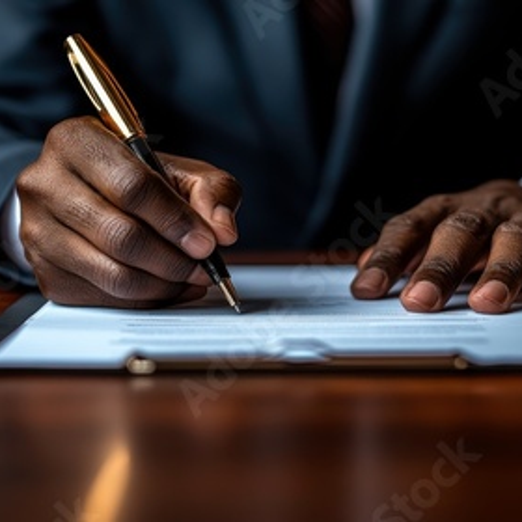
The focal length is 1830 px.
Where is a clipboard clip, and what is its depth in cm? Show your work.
Location: (308, 360)
Edges: (125, 364), (472, 364)
Size in the image = 472 − 125 = 347 px
Real size ≈ 13.4 cm
Distance = focal length × real size / size in the image = 1830 × 13.4 / 347 = 70.7 cm
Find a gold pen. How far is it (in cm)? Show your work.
Location: (131, 135)
Edges: (68, 38), (239, 310)
Size in the image = √((239 − 68)² + (310 − 38)²) = 321 px
Real size ≈ 14.6 cm
Distance = focal length × real size / size in the image = 1830 × 14.6 / 321 = 83.2 cm
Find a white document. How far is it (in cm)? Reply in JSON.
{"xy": [299, 332], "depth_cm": 75.3}
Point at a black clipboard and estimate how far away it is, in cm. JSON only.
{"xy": [155, 366], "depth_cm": 69.8}
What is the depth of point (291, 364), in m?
0.71
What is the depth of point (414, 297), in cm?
81.0
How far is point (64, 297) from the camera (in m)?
0.84
